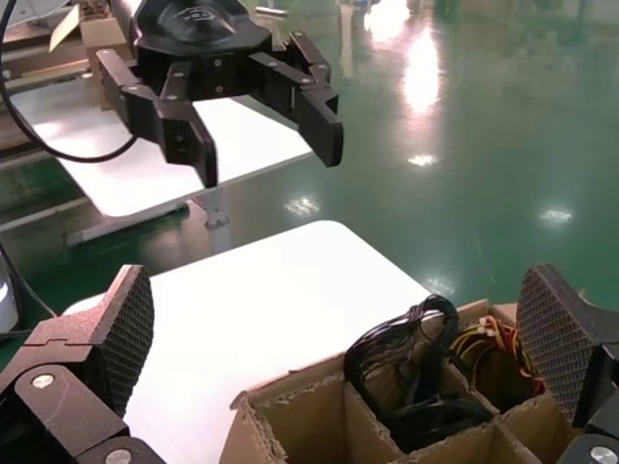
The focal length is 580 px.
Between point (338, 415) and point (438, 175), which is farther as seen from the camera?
point (438, 175)

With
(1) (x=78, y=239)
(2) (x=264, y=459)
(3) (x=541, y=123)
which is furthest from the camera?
(3) (x=541, y=123)

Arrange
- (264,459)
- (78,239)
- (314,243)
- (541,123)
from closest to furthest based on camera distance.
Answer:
(264,459) → (314,243) → (78,239) → (541,123)

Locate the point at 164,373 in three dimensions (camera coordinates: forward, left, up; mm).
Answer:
(881, 226, -221)

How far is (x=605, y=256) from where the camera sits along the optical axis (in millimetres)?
2367

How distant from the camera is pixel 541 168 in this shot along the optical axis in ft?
9.964

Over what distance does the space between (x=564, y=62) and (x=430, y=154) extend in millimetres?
2006

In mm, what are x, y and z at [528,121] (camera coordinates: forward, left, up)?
(3557, -1333, 669)

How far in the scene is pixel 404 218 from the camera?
8.753 feet

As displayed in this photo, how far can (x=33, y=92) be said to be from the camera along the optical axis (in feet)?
6.993

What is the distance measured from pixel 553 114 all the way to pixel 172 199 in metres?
3.014

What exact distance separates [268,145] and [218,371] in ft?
2.802

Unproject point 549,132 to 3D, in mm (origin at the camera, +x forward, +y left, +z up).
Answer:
(3420, -1406, 582)

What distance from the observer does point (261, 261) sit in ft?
3.701

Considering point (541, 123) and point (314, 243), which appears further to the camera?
point (541, 123)

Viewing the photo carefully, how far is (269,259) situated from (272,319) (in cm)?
18.4

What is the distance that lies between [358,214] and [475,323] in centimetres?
217.5

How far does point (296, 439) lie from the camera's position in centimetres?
50.3

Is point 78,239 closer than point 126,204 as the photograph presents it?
No

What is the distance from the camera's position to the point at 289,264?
1120 millimetres

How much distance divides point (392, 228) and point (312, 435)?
2135 mm

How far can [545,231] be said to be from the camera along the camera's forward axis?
8.296ft

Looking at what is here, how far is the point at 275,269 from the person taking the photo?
3.640 feet
